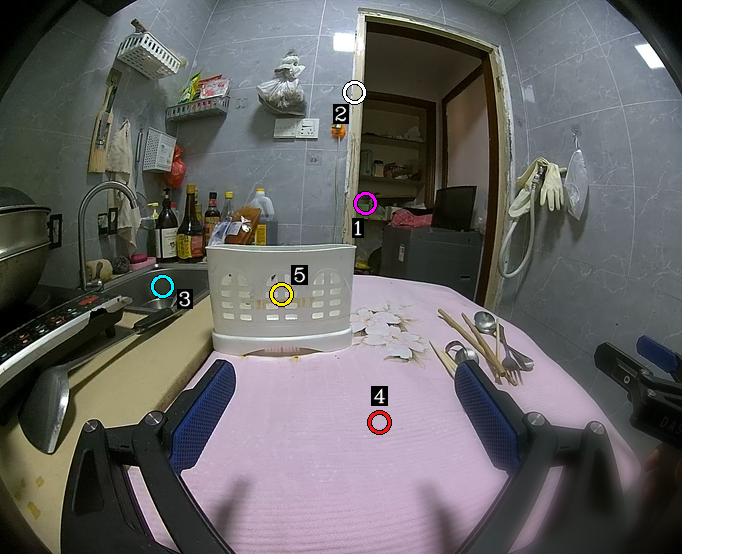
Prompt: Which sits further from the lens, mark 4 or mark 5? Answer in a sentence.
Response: Mark 5 sits farther back.

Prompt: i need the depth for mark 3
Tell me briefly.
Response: About 27 in from the camera.

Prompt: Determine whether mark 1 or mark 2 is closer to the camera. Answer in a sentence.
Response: It looks like mark 2 is nearer.

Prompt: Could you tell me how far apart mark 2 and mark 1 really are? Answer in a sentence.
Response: It's about 50 in.

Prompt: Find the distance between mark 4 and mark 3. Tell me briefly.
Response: roughly 31 in

